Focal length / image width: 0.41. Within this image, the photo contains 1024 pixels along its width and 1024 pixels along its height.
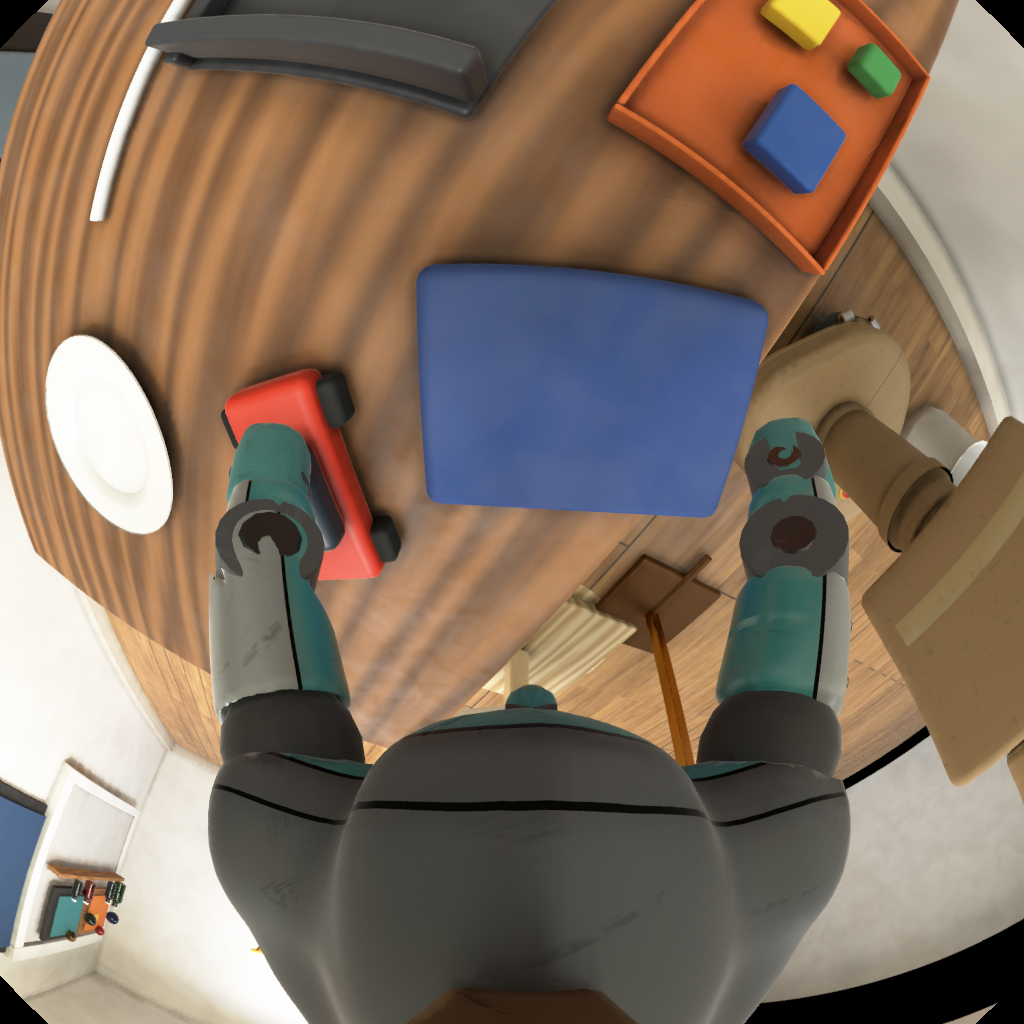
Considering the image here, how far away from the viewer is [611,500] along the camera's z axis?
0.207 meters

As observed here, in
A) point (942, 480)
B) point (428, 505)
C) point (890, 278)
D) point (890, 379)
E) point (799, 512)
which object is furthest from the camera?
point (890, 278)

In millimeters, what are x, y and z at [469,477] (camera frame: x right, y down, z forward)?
(-21, -17, 202)

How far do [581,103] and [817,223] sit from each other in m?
0.125

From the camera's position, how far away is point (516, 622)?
11.64 inches

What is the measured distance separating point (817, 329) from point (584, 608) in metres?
1.028

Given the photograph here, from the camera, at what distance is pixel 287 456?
0.298 feet

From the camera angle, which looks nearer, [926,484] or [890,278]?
[926,484]

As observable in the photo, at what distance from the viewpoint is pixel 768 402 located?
2.111ft

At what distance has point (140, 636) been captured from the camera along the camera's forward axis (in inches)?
68.78

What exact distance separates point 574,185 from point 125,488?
0.374 metres

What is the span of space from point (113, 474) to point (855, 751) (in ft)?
16.419

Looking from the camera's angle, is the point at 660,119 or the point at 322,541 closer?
the point at 322,541

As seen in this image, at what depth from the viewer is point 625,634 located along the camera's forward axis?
1.327 meters

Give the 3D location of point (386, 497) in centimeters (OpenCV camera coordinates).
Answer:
(-7.4, -0.9, 23.7)

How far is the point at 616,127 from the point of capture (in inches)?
4.80

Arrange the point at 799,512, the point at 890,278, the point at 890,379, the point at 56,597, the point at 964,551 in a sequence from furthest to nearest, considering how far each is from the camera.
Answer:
the point at 56,597 > the point at 890,278 > the point at 890,379 > the point at 964,551 > the point at 799,512

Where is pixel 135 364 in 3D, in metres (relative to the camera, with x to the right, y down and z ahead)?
(-0.249, -0.098, 0.183)

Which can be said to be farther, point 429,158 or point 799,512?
point 429,158

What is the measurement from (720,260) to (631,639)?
138.3cm

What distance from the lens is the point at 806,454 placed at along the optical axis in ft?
0.258

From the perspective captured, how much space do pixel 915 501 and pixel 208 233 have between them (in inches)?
32.64

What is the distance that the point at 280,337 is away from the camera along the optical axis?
182 millimetres
